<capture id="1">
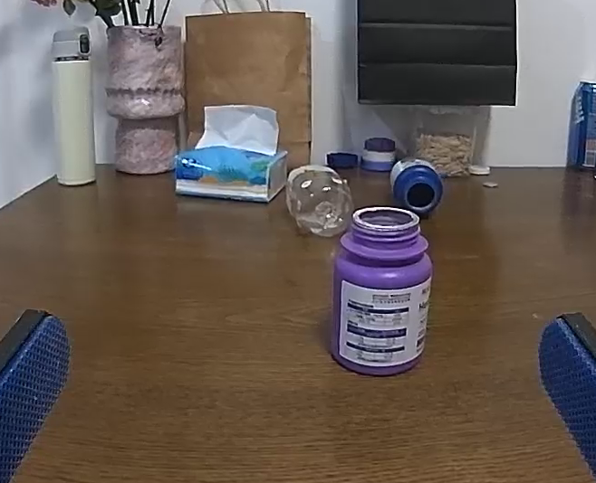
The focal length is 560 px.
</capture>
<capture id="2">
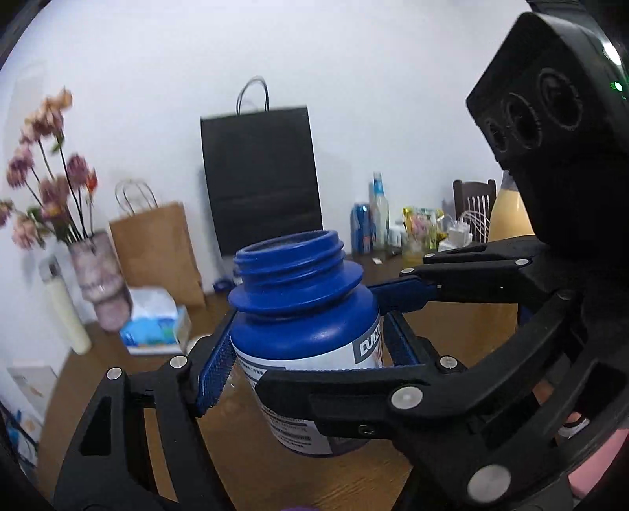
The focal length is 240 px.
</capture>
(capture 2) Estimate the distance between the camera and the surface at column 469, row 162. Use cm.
103.4

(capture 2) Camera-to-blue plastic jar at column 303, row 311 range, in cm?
8.5

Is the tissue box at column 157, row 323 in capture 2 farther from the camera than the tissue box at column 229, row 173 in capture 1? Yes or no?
No.

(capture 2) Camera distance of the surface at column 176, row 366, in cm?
7.2

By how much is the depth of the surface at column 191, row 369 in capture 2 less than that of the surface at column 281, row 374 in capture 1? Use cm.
28.1

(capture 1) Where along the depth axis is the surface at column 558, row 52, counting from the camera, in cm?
90.5

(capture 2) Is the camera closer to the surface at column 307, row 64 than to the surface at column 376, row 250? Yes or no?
Yes.

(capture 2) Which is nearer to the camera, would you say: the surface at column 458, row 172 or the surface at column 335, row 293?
surface at column 335, row 293

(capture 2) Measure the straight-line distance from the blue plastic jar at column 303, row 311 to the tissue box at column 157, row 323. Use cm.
43.4

